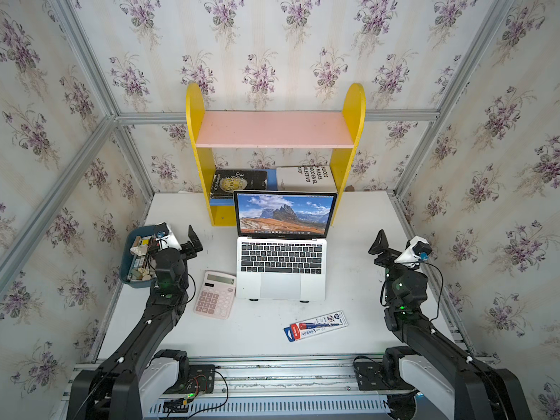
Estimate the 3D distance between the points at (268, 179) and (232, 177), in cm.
14.6
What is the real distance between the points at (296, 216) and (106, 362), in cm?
57.7
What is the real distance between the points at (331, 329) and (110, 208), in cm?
87.9
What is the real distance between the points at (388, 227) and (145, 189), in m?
1.10
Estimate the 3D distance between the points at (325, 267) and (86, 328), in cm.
79.2
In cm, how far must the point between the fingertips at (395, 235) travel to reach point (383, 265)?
10.3
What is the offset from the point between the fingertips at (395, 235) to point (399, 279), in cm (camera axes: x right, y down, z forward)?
-6.5, 9.4, -15.4
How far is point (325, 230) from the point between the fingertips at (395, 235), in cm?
20.7
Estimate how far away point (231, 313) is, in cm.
87.0
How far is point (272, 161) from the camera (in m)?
1.16
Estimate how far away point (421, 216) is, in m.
1.13
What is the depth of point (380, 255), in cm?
74.4
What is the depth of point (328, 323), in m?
0.84
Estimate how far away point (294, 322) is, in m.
0.85
